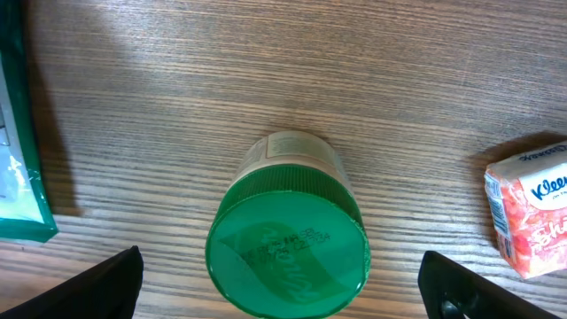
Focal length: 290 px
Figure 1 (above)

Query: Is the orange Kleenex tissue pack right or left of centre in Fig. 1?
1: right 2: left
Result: 1
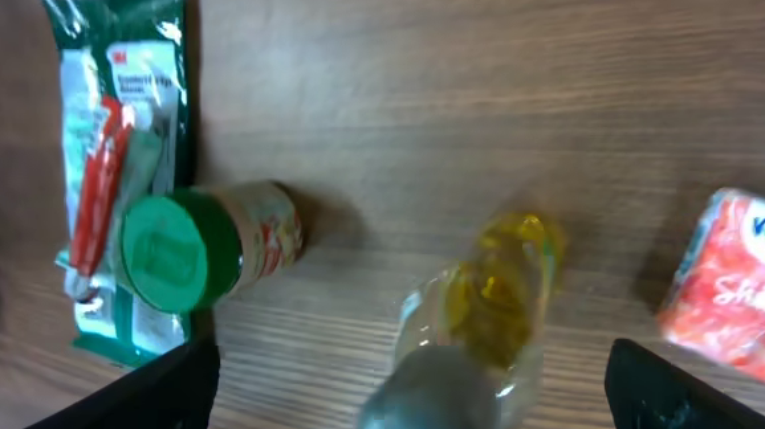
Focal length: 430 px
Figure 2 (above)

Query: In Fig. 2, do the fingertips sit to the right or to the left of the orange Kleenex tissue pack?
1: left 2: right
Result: 1
